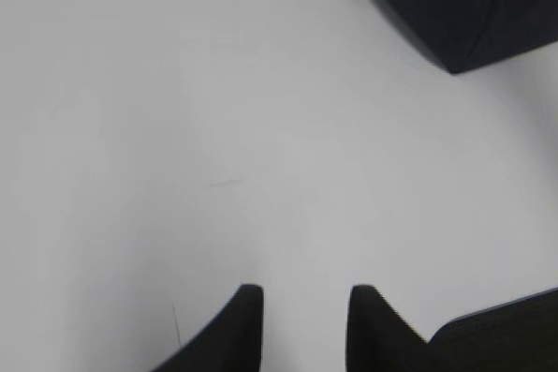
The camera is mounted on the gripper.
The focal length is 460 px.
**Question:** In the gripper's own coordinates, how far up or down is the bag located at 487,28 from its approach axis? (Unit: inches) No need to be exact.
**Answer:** up: 3 in

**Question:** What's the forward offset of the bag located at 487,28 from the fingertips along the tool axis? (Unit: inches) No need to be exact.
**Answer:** ~13 in

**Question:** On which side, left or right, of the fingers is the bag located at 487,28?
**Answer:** right

